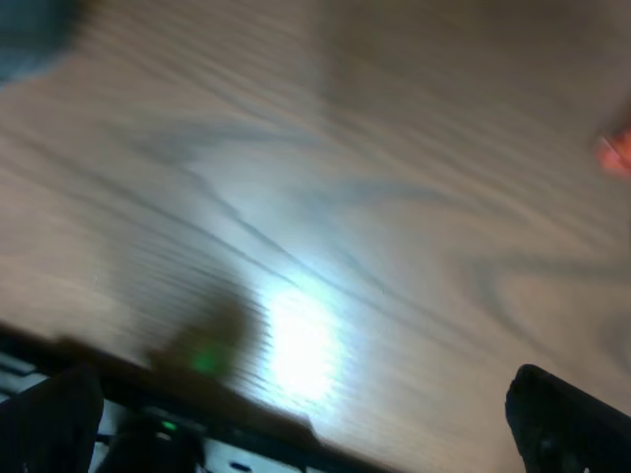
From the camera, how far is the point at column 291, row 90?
0.242 metres.
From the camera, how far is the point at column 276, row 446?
0.301 metres.
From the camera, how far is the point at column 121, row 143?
0.256 metres.
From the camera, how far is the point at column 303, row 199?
0.260 metres.
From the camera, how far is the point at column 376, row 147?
0.249 metres.
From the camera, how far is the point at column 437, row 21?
0.228 metres.
